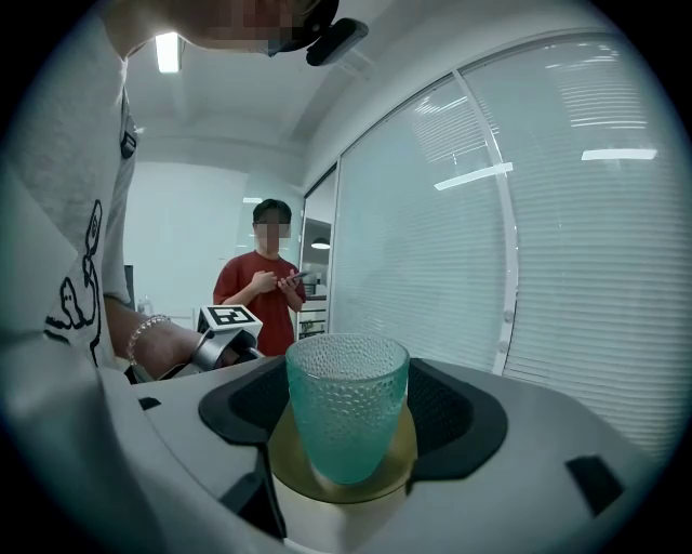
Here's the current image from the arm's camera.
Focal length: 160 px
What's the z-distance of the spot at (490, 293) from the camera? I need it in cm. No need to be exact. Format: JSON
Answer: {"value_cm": 43}
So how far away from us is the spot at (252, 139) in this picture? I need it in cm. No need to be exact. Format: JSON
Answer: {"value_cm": 173}
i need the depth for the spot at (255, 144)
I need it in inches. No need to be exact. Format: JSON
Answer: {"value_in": 69}
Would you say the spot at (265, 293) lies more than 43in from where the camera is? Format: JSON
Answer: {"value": false}
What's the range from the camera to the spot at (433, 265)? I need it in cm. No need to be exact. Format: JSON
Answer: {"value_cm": 61}
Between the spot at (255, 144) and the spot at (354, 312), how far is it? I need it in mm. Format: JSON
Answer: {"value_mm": 2591}
